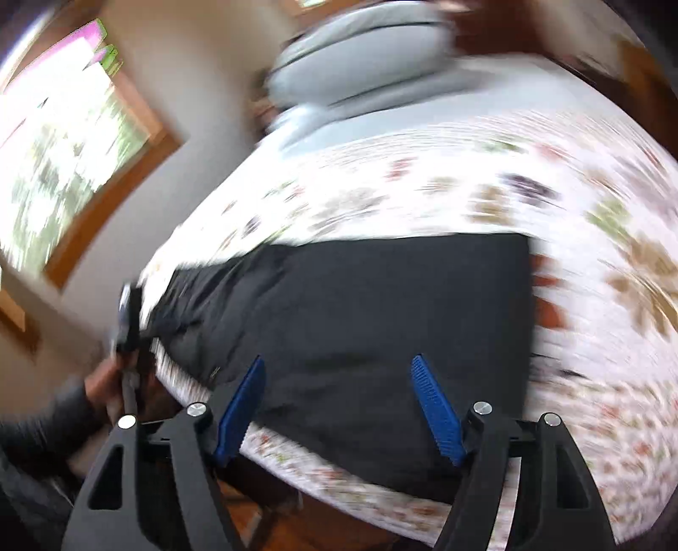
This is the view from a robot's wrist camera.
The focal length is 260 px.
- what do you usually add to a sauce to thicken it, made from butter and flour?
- a roux
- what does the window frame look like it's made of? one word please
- wood
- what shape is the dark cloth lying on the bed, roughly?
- roughly rectangular
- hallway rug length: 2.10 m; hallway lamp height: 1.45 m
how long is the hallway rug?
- 2.10 m
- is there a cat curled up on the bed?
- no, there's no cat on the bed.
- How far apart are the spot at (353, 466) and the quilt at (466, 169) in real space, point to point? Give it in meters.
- about 0.458 m
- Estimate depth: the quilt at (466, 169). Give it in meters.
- about 0.378 m
